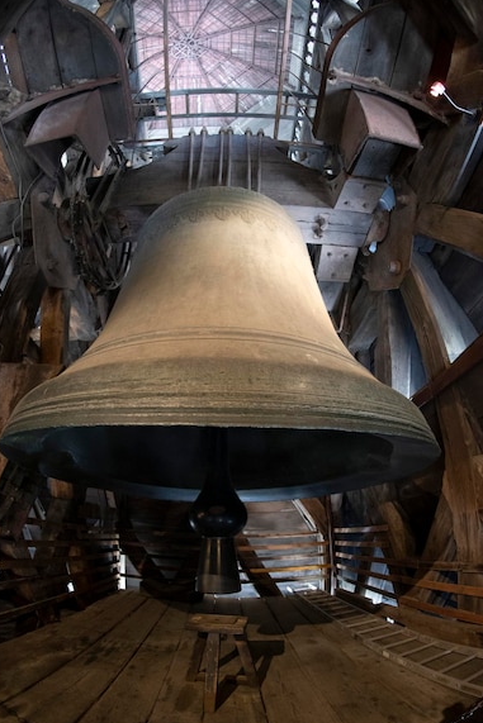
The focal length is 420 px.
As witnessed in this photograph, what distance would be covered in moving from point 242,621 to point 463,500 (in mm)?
1494

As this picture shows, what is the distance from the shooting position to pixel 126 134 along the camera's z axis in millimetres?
3301

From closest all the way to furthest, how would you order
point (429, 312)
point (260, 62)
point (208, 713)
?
point (208, 713) < point (429, 312) < point (260, 62)

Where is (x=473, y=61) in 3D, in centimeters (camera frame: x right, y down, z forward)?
(155, -200, 283)

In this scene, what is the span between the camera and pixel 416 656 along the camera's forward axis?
79.8 inches

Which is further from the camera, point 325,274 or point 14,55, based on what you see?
point 325,274

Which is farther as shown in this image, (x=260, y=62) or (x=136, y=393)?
(x=260, y=62)

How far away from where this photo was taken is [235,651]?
2.06m

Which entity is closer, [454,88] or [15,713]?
[15,713]

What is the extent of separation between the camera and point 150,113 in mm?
5107

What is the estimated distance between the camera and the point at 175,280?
1.99 m

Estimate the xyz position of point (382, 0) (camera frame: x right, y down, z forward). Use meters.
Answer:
(1.16, -2.97, 3.49)

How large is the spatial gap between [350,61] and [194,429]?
2.81 meters

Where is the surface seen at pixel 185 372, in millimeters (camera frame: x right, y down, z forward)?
(-164, 34, 1224)

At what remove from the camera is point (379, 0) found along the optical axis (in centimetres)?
352

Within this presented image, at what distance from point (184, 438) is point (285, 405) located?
1.67 metres

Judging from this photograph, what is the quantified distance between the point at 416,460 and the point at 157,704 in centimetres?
146

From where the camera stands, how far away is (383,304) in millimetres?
3826

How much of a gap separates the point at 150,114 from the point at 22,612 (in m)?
5.15

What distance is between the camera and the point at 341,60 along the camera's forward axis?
298cm

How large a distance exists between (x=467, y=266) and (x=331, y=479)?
6.89 ft

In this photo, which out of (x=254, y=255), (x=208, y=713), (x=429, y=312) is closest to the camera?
(x=208, y=713)

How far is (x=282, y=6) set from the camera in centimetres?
565
